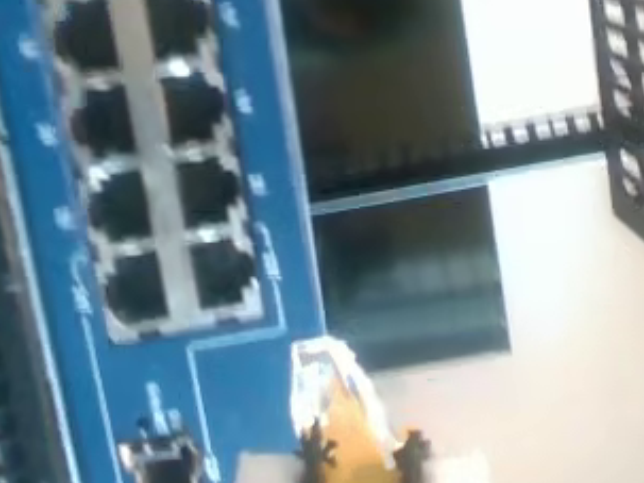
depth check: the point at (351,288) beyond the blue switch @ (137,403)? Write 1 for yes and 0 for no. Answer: 1
